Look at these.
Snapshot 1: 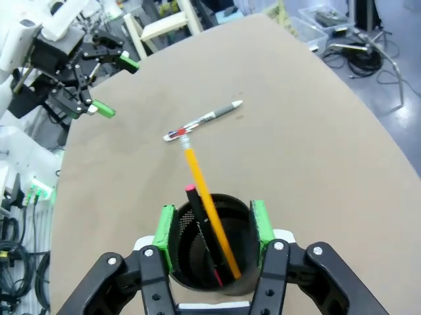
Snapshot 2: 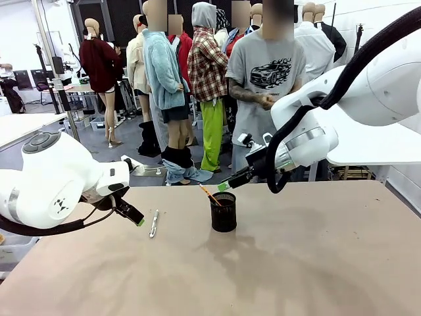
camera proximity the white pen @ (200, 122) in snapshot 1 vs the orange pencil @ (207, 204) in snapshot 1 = the orange pencil
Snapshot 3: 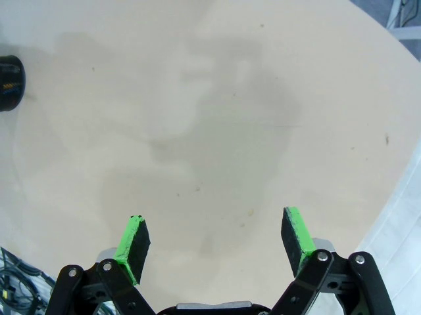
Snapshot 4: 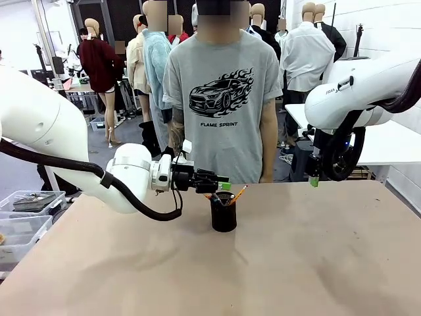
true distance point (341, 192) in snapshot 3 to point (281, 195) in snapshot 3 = 0.096 m
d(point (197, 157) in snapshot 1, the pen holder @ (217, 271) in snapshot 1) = 0.193 m
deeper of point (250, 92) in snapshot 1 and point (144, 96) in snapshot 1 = point (144, 96) in snapshot 1
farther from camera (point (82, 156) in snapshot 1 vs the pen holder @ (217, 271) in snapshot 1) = point (82, 156) in snapshot 1
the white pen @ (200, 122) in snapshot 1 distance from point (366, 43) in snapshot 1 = 1.697 m
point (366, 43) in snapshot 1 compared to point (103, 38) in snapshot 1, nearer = point (103, 38) in snapshot 1
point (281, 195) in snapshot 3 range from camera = 0.305 m
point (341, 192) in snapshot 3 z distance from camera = 0.308 m
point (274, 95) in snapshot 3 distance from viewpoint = 0.260 m
